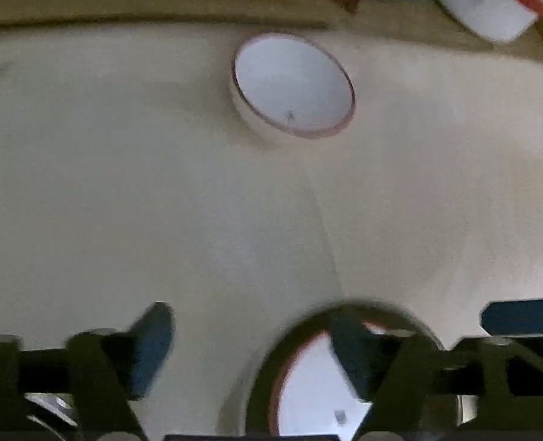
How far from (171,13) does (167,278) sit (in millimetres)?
168

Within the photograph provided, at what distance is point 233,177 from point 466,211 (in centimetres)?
20.0

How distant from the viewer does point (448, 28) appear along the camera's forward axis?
1.140 feet

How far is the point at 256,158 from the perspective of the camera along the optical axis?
0.303 m

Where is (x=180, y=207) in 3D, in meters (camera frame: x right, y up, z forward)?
(-0.056, 0.008, 0.273)

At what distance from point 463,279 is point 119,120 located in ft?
0.913

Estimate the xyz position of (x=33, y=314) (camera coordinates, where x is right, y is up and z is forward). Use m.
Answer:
(-0.132, -0.053, 0.220)

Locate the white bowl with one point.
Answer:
(306, 394)

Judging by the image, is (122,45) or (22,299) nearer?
(22,299)

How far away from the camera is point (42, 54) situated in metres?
0.273

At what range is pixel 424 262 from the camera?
1.043 feet

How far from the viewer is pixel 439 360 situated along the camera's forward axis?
9.0 centimetres

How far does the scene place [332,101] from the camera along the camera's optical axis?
32.7 cm

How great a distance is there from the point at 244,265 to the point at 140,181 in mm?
83

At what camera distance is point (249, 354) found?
0.252 metres

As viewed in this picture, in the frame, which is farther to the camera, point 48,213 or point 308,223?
point 308,223

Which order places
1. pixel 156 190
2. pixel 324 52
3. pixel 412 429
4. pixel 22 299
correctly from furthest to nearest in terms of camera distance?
pixel 324 52, pixel 156 190, pixel 22 299, pixel 412 429

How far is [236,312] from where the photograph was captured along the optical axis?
0.851 feet

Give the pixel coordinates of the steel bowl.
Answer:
(258, 388)
